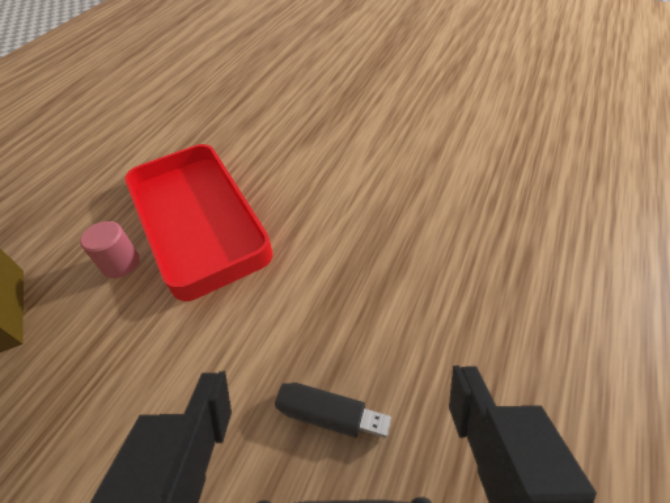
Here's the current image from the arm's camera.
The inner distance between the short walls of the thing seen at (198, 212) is 10.8cm.
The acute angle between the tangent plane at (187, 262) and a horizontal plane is 0°.
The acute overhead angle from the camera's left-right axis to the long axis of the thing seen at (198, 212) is 60°.
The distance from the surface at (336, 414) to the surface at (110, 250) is 14.6cm.
